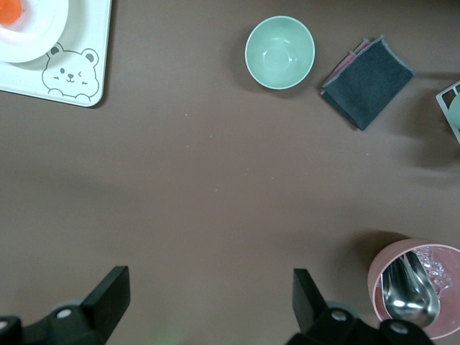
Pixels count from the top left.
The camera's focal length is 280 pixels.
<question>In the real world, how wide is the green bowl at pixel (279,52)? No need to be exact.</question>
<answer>124 mm.</answer>
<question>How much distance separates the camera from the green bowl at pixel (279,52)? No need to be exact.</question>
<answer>519 mm.</answer>
